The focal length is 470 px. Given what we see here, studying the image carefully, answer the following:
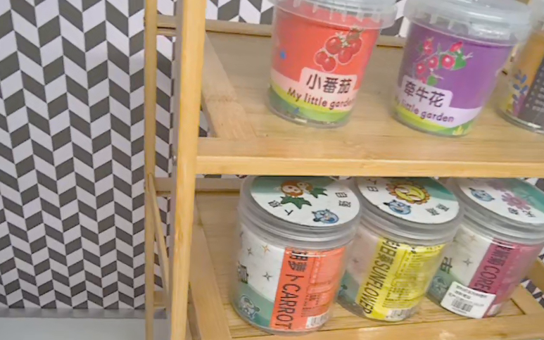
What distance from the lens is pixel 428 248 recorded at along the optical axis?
0.332m

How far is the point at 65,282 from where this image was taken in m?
0.678

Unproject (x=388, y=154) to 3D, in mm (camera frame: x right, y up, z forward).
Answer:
(61, 5, 265)

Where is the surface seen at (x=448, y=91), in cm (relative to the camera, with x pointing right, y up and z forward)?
(9.6, 3.7, 28.6)

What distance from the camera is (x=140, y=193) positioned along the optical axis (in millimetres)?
642

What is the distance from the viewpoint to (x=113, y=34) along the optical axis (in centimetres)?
55.3

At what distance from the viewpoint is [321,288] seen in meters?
0.315

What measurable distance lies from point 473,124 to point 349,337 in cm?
15.3

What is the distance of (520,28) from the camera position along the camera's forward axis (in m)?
0.280

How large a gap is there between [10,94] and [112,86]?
12.0 centimetres

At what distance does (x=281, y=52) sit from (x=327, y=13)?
28 mm

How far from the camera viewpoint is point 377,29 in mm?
275

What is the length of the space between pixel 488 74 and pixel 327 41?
93mm

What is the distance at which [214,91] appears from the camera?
0.957 feet

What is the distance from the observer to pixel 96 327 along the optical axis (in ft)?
2.194

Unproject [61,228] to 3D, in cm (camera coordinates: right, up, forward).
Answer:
(-29.8, -8.0, 64.1)

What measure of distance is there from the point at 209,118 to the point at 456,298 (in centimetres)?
25.2
